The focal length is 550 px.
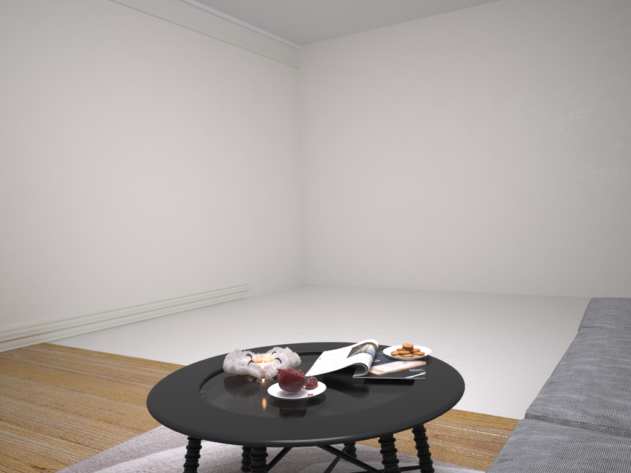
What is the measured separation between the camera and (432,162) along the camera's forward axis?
6450mm

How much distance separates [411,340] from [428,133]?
317cm

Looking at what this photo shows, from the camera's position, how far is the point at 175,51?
5.51m

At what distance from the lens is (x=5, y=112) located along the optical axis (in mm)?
4089

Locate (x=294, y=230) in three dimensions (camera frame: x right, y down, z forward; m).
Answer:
(-0.56, -0.09, 7.25)

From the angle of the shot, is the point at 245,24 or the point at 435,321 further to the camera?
the point at 245,24

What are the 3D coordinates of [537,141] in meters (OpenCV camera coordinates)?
(2.13, -1.02, 5.83)

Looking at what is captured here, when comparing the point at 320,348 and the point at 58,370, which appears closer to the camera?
the point at 320,348

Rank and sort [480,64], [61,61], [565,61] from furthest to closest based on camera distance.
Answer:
[480,64]
[565,61]
[61,61]

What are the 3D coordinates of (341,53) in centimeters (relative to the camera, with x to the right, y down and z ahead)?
(5, -235, 701)

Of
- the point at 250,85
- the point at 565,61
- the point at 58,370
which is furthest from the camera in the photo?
the point at 250,85

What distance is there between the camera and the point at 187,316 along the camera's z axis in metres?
5.30

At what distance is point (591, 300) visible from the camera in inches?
104

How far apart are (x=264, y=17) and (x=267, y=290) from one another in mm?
3208

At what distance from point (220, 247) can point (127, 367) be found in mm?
2648

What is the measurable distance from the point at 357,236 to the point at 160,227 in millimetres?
2615

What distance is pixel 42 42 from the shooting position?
14.2ft

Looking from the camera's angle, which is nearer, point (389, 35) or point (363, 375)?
point (363, 375)

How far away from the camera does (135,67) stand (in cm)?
509

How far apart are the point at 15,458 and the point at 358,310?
3503 millimetres

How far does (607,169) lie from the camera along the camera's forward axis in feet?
18.0

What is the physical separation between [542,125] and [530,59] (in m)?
0.72

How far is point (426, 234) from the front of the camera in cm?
654
